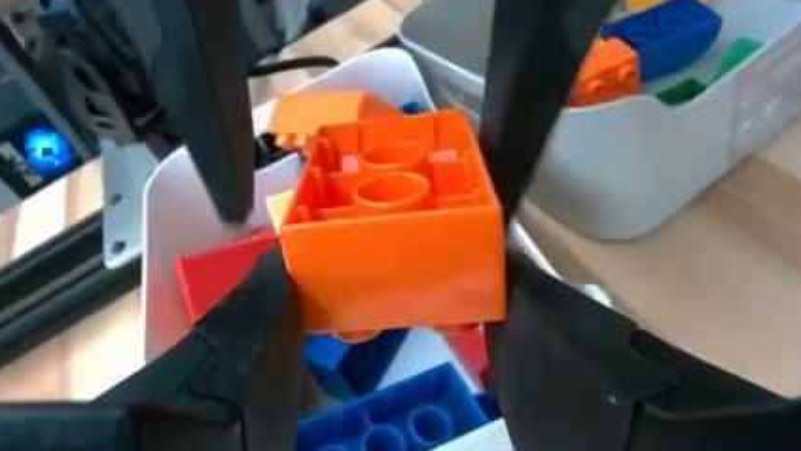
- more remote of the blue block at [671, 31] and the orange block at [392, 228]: the blue block
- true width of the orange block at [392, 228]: 3.2 cm
